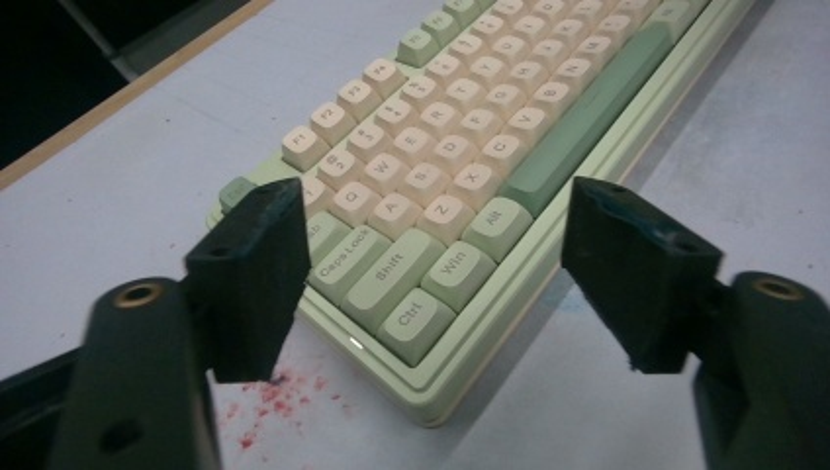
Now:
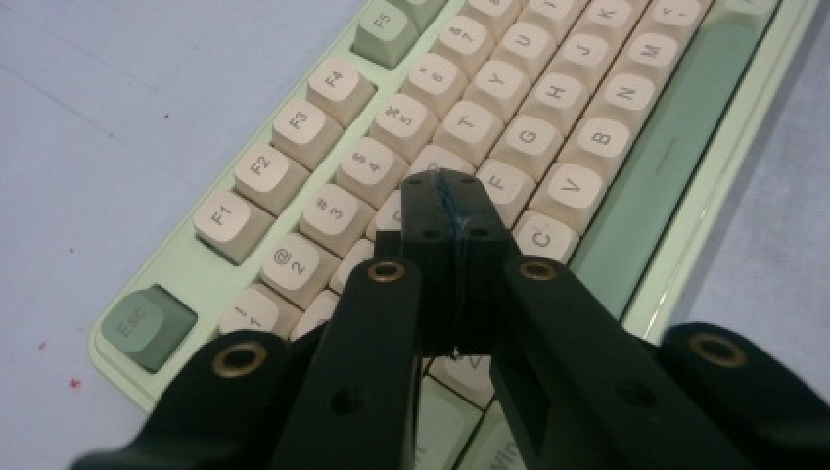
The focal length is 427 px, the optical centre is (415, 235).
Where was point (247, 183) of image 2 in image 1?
[318, 122]
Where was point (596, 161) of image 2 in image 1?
[544, 105]
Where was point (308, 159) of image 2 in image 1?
[358, 114]
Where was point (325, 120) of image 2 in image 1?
[371, 91]
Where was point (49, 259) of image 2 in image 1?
[185, 198]
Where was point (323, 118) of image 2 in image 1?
[370, 90]
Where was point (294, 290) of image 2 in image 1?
[335, 177]
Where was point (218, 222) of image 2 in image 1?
[296, 143]
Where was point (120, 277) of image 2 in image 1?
hidden
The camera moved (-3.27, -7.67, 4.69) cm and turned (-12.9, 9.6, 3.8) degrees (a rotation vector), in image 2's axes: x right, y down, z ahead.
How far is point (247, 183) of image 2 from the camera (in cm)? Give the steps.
Match in image 1: (318, 122)
Lens distortion: small
Corrected for the turn = (318, 122) rotated by (12.9, -9.6, -3.8) degrees = (213, 10)
Shift in y = 10 - 183 = -173 px
Pixels from centre = 10 - 235 = -225 px
Depth = (focal length · move down - pixels from centre · move ahead) / shift = (427 · (-7.67) - (-225) · 4.69) / (-173) = (-3275.09 - (-1055.25)) / (-173) = -2219.84 / (-173) = 12.8 cm
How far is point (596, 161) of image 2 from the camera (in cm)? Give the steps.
Match in image 1: (544, 105)
Lens distortion: small
Corrected for the turn = (544, 105) rotated by (12.9, -9.6, -3.8) degrees = (465, -10)
Shift in y = -10 - 161 = -171 px
Pixels from centre = -10 - 235 = -245 px
Depth = (focal length · move down - pixels from centre · move ahead) / shift = (427 · (-7.67) - (-245) · 4.69) / (-171) = (-3275.09 - (-1149.05)) / (-171) = -2126.04 / (-171) = 12.4 cm
